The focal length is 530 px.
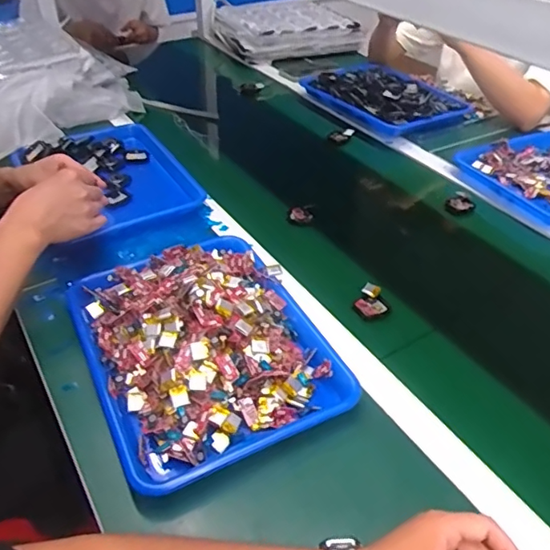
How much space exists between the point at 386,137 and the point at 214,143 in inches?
22.37

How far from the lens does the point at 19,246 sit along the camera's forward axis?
612mm

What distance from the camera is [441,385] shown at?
1.969 ft

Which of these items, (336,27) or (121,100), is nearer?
(121,100)

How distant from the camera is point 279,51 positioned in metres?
1.338

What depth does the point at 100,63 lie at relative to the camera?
105.3cm

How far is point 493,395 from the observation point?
573mm

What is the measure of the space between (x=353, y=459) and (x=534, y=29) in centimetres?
40.4

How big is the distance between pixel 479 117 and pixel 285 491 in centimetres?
88.5

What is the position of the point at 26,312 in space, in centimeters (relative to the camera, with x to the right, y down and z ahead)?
(-30.8, 4.6, 66.4)

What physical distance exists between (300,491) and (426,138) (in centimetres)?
73.3

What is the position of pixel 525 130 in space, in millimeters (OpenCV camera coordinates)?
(499, -288, 1064)

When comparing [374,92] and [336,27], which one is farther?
[336,27]

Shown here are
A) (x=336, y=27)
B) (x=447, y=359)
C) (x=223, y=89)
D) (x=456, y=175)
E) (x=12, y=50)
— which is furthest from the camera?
(x=223, y=89)

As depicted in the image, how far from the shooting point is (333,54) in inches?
55.38

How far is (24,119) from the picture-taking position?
0.953 meters

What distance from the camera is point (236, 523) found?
51.3cm

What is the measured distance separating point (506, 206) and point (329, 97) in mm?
450

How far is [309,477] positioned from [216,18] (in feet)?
4.121

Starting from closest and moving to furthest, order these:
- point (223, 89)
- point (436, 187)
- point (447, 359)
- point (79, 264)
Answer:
point (447, 359), point (79, 264), point (436, 187), point (223, 89)

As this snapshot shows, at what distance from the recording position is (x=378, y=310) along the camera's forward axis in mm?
671

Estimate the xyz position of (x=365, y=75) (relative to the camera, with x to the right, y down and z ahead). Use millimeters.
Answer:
(196, -430, 1153)

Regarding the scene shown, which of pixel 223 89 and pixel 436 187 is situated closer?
pixel 436 187
